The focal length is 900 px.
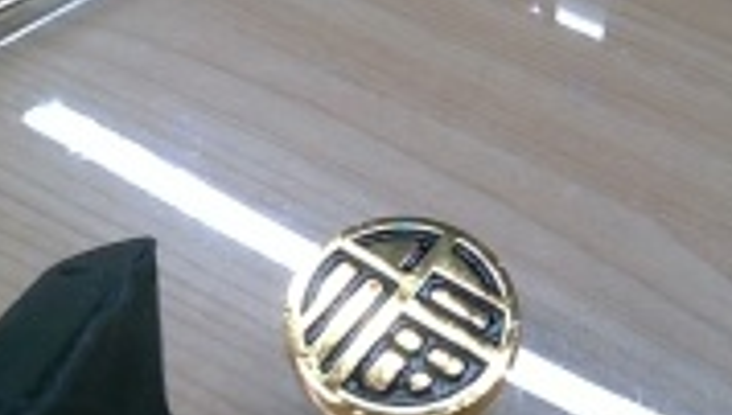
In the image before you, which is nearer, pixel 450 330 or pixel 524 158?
pixel 450 330

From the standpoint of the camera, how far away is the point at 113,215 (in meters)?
0.172

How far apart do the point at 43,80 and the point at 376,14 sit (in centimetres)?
7.3

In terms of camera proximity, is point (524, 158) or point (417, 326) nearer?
point (417, 326)

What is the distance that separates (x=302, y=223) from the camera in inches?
6.63

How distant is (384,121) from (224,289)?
0.048 metres

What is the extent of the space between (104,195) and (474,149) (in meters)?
0.073

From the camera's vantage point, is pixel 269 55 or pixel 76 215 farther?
pixel 269 55

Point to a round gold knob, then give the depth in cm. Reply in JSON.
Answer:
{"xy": [405, 318], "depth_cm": 12.3}

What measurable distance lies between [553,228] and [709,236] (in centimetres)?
2.8

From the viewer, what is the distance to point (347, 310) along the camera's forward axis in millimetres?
125

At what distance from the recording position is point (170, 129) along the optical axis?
183mm

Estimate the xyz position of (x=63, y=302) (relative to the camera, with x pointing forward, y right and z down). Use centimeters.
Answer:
(8.3, -2.8, 0.9)

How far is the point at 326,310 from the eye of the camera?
125 mm

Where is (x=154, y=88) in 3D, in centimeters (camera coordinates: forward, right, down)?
(19.0, -4.4, -2.5)

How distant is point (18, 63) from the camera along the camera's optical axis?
0.196 metres

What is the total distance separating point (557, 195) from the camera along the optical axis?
169 millimetres

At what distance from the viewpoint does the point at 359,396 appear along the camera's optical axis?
0.385ft
